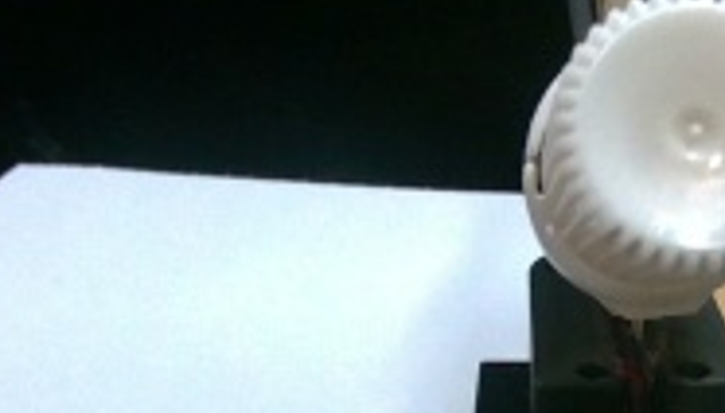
- distance camera pixel (446, 329)
Tell me briefly.
- Somewhere near 455 millimeters.
- Which sits closer to the camera, the white ridged cap or pixel (138, 200), in this frame? Tell me briefly.
- The white ridged cap is nearer.
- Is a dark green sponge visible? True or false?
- false
- How far from the camera would you say pixel (380, 391) is? Tell me briefly.
- I'd estimate 418 millimeters.
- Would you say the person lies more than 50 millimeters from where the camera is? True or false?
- This image doesn't seem to have a person in it.
